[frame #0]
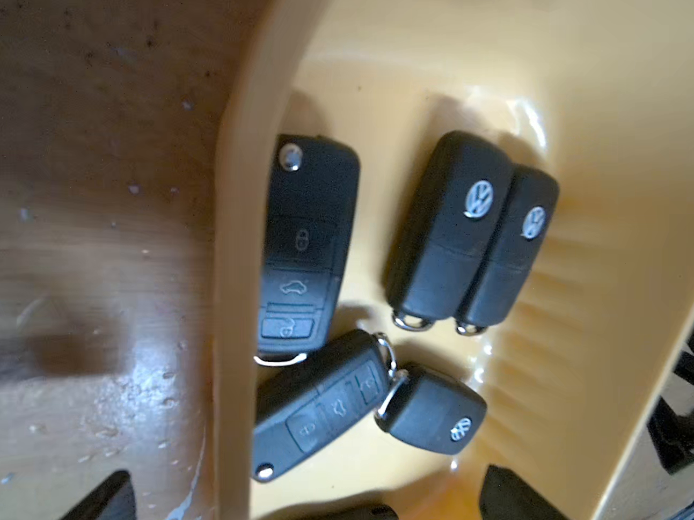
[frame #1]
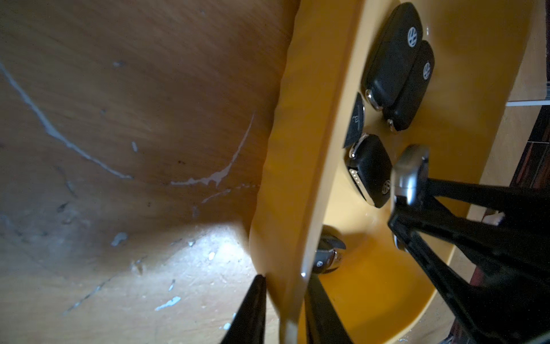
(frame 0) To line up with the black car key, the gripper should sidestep right.
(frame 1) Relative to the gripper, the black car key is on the right.
